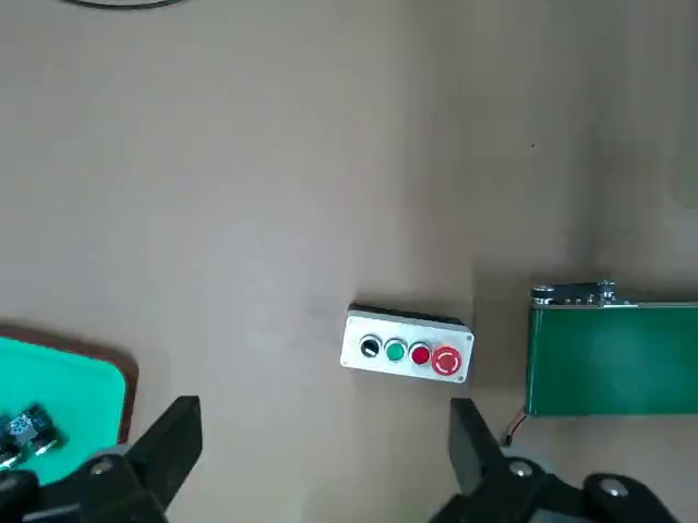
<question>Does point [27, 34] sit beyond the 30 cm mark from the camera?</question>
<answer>yes</answer>
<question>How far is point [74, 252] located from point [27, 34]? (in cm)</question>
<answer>It's about 30 cm.</answer>
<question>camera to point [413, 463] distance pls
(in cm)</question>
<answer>About 66 cm from the camera.</answer>
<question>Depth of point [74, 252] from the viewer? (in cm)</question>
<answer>The camera is 61 cm from point [74, 252].</answer>
